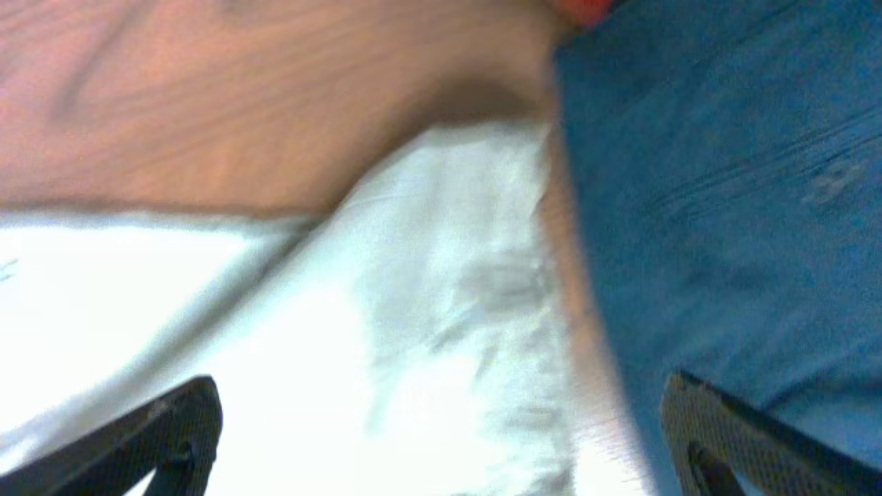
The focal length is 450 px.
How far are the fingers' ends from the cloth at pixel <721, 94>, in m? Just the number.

0.192

